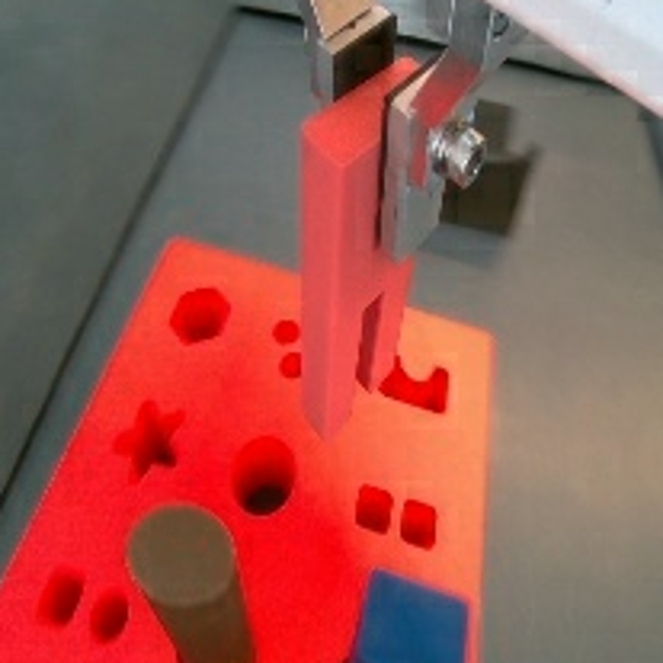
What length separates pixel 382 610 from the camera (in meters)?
0.156

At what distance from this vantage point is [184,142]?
0.484 metres

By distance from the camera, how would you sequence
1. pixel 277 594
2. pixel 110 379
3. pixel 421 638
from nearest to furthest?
pixel 421 638 → pixel 277 594 → pixel 110 379

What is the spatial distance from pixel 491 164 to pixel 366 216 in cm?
31.4

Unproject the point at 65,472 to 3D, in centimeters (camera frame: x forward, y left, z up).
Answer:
(27.6, 14.3, -5.7)

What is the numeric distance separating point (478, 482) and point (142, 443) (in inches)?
7.71

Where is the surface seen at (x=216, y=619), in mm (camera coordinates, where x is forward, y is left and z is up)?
(167, 37, -70)

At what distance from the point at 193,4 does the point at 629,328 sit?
0.495 meters

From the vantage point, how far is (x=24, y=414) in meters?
0.332

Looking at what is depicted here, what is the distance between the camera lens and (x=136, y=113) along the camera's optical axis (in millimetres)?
449

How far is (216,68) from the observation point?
0.545m

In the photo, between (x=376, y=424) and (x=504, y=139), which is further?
(x=504, y=139)

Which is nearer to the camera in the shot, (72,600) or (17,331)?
(72,600)

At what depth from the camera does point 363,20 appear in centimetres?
12.4

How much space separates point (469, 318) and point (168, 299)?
23.1 cm

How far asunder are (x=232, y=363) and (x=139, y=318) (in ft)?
0.220

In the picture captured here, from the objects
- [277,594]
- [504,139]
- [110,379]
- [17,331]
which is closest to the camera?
[277,594]

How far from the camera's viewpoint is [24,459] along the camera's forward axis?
1.083 feet

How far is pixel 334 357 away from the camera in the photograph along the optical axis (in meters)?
0.159

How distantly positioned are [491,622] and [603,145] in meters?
0.411

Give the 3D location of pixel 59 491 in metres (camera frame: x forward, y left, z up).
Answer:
(0.271, 0.144, -0.064)

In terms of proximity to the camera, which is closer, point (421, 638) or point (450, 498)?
point (421, 638)

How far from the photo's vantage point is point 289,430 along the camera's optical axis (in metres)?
0.294
